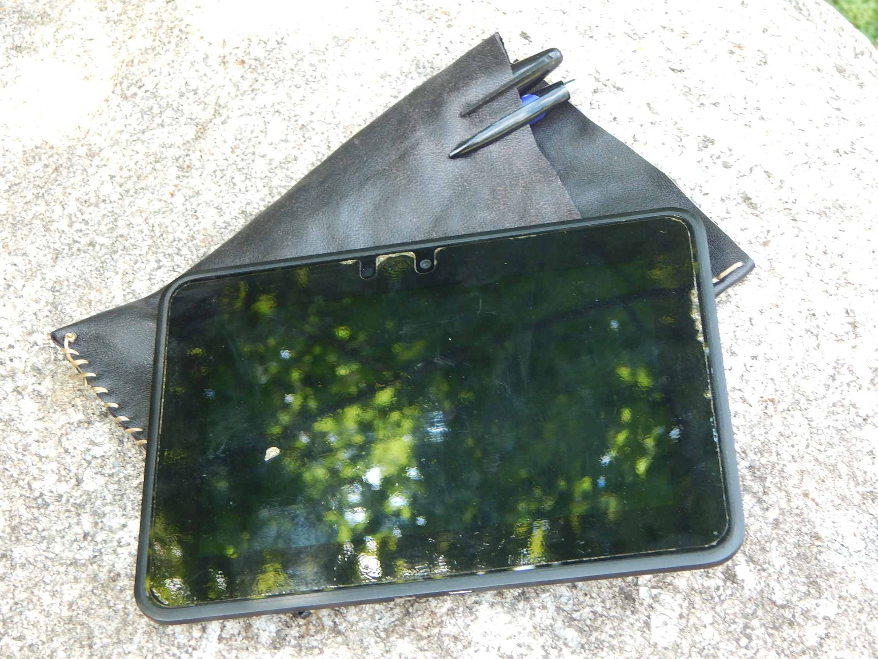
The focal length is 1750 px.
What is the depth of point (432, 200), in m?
0.609
